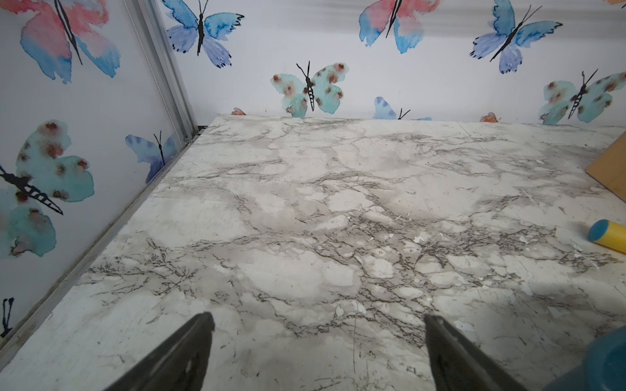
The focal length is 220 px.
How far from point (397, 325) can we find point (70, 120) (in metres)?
0.45

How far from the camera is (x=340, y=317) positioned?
0.19m

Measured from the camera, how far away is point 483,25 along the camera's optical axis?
0.39 meters

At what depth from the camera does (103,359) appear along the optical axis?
16.7 cm

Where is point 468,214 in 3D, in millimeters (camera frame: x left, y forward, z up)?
(-196, 275, -22)

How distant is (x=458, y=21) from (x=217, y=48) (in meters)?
0.43

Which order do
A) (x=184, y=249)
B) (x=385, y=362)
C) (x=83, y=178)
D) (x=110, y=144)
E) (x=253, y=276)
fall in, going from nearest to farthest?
(x=385, y=362) → (x=253, y=276) → (x=184, y=249) → (x=83, y=178) → (x=110, y=144)

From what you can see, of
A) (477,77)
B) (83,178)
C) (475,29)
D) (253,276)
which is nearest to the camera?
(253,276)

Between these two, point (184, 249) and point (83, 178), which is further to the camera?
point (83, 178)

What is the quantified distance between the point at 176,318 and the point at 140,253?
0.09 metres

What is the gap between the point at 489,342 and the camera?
0.17m

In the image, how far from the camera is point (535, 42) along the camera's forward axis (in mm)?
402

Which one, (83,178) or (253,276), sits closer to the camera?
(253,276)

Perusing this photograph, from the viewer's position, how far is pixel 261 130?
1.406ft

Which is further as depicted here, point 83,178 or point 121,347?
point 83,178

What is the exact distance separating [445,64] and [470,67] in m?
0.05

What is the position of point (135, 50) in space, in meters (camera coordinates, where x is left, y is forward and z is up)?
(0.299, 0.385, 0.228)

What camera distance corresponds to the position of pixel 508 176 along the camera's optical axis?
1.087 feet

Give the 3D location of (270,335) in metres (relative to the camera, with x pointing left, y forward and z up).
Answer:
(0.034, 0.178, -0.106)

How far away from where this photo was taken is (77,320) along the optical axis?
186mm

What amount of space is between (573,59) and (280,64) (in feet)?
1.80

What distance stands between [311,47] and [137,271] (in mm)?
414

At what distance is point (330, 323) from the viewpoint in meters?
0.18
